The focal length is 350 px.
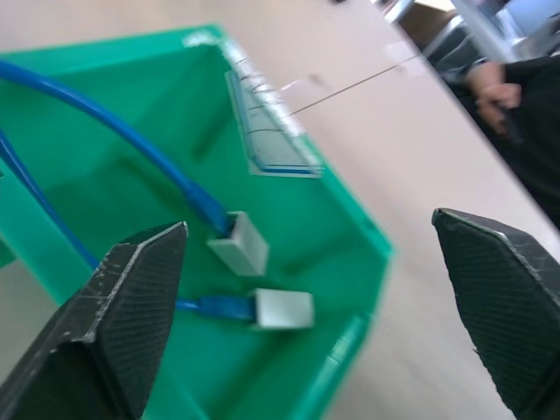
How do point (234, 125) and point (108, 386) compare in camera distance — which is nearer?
point (108, 386)

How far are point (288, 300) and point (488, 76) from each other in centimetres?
97.5

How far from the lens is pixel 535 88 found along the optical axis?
0.863m

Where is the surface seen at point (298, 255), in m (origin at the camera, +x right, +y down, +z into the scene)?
(0.011, 0.026, 0.203)

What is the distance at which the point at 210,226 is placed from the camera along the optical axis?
0.193m

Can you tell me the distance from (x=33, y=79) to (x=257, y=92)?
0.316ft

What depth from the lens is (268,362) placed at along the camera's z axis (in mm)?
189

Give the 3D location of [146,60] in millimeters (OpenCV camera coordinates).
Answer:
(-59, -67, 153)

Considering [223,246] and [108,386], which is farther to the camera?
[223,246]

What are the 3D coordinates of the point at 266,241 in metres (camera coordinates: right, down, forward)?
(-0.008, 0.018, 0.212)

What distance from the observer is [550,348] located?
0.058 meters

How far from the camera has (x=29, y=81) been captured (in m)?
0.111

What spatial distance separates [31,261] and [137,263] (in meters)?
0.053

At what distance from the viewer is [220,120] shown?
0.191 m

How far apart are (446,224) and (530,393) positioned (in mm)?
43

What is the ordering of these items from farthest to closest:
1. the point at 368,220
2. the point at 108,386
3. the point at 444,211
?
the point at 368,220 > the point at 444,211 > the point at 108,386

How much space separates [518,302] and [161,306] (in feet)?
0.244

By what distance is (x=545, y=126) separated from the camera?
0.836 m

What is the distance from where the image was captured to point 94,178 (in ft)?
0.598

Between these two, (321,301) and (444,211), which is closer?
(444,211)

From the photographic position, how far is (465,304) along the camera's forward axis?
0.084 metres

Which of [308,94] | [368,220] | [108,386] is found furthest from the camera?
[308,94]

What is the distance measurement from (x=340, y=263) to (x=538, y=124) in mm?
924
